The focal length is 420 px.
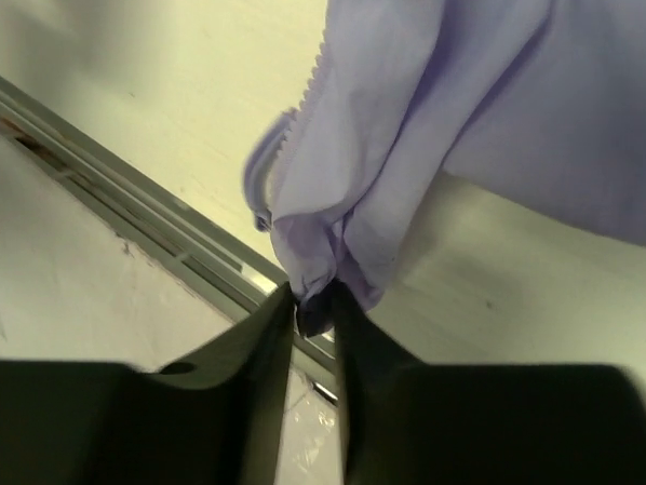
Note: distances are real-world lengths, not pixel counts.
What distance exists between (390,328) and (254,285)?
7.2cm

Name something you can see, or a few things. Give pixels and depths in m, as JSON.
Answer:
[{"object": "jacket", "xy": [322, 253], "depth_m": 0.126}]

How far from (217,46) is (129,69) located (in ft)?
0.174

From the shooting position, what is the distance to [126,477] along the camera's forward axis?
1.35 inches

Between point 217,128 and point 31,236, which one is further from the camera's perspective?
point 31,236

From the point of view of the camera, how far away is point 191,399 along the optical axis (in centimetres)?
4.4

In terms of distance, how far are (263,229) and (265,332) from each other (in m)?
0.087

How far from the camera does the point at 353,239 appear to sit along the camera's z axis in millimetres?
127

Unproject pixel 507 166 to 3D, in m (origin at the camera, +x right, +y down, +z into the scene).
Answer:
(0.048, -0.020, 0.110)

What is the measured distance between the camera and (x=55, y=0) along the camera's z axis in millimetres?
185

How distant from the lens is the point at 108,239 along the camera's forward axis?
0.238 meters

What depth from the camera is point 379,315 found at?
163mm

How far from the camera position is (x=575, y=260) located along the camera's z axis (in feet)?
0.386

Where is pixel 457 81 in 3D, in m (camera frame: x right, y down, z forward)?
(0.033, -0.040, 0.103)

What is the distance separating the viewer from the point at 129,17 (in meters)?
0.168

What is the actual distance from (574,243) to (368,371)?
7.9cm

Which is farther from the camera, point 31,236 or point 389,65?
point 31,236

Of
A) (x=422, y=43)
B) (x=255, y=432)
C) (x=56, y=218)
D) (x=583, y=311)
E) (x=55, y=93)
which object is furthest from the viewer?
(x=56, y=218)
